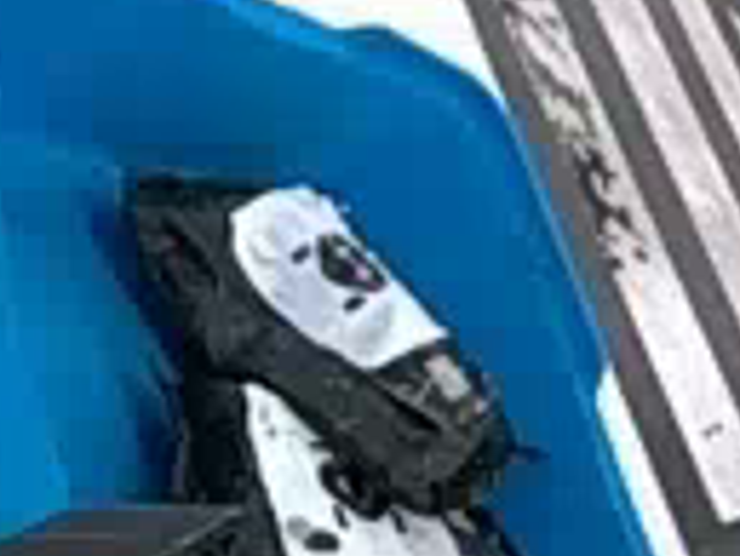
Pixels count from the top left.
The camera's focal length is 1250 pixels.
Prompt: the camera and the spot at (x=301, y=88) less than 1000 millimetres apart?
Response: yes

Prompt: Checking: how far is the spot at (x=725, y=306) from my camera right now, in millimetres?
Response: 3349 millimetres

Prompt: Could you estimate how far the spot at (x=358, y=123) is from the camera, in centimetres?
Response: 43.9 centimetres

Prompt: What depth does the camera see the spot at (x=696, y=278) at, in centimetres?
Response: 324.6 centimetres

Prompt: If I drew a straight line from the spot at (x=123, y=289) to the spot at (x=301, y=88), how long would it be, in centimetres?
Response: 8.3 centimetres

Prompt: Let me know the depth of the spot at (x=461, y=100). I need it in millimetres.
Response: 456 millimetres

